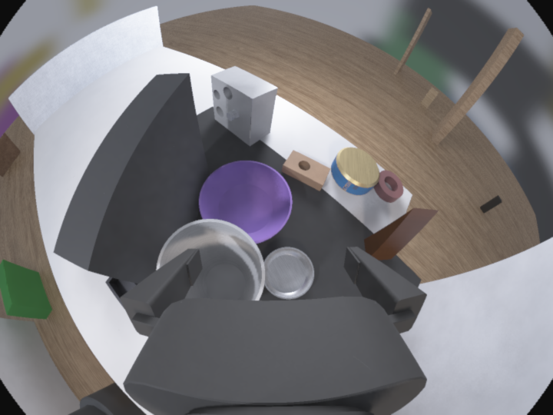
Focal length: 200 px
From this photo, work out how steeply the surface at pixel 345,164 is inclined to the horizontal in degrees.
1°.
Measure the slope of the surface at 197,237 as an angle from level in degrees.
88°.
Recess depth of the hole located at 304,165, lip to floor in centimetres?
1.2 cm.
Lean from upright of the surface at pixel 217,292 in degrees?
90°.
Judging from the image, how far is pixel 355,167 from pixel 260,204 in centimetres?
16.6 cm.
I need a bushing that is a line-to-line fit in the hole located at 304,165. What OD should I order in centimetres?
2.0 cm.
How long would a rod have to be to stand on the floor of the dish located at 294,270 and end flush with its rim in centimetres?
1.1 cm.
